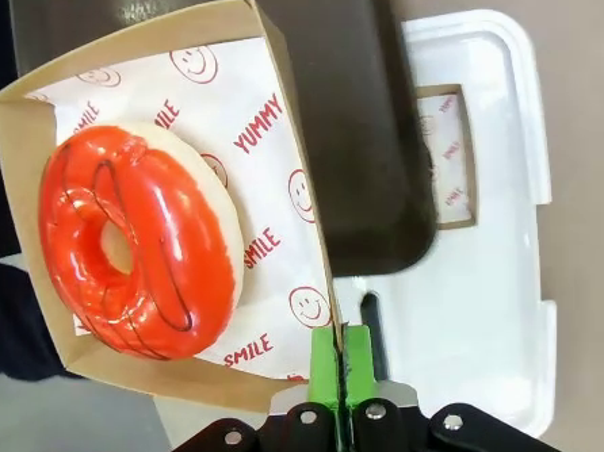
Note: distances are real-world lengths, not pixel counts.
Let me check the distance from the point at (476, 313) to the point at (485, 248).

2.8 inches

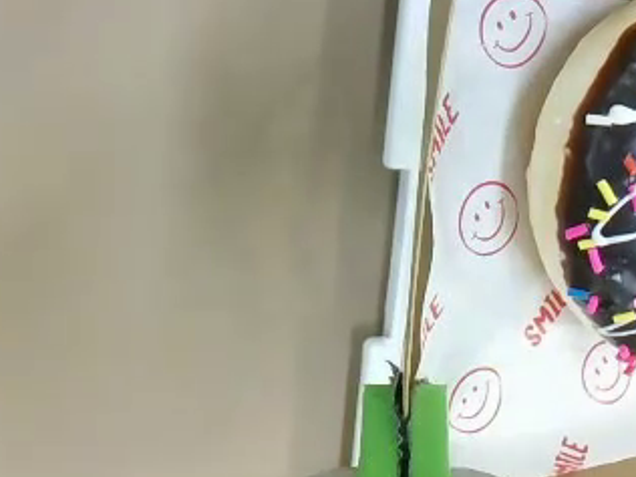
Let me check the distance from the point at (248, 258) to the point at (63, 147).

4.6 inches

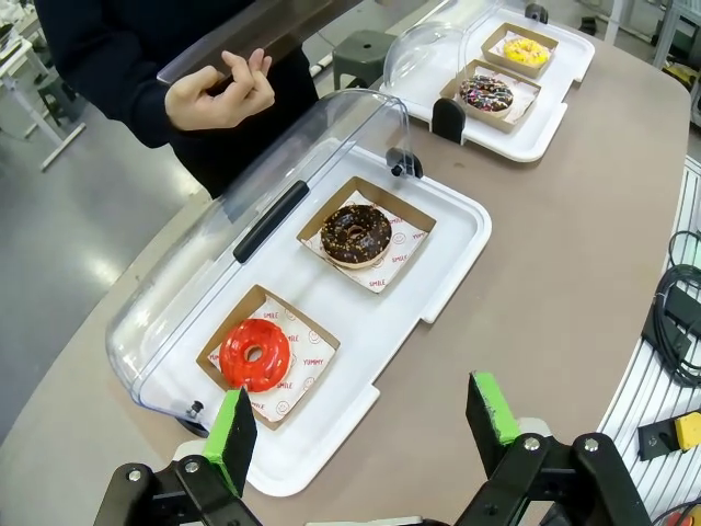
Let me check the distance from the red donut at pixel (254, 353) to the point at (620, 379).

18.4 inches

